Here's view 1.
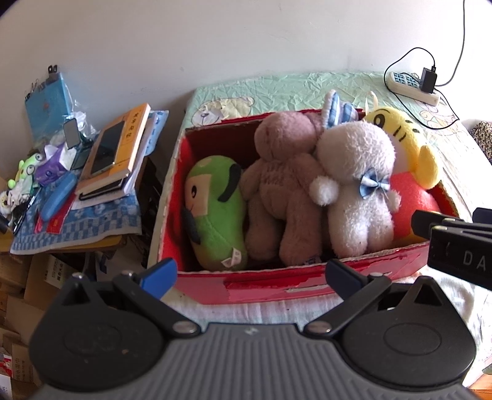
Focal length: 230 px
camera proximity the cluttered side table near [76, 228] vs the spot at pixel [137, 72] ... The cluttered side table near [76, 228]
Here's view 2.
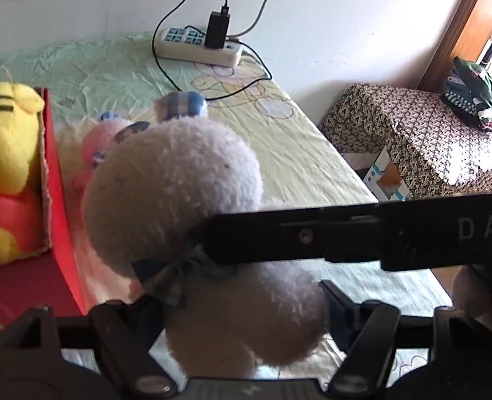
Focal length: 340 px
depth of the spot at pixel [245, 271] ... 4.5 inches
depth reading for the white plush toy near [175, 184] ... 4.3 inches
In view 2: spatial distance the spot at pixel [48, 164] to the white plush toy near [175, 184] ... 6.3 inches
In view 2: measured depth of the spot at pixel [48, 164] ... 8.4 inches
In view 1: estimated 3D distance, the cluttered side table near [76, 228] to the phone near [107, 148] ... 7.8 inches
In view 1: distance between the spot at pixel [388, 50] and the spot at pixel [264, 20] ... 15.5 inches
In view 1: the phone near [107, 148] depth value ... 17.6 inches
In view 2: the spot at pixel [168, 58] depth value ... 23.5 inches
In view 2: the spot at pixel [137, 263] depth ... 4.6 inches
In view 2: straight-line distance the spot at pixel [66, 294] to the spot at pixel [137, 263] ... 4.9 inches
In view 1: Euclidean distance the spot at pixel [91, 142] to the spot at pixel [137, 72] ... 10.1 inches
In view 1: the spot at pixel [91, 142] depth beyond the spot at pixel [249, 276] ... 15.7 inches
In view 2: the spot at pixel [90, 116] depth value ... 17.5 inches
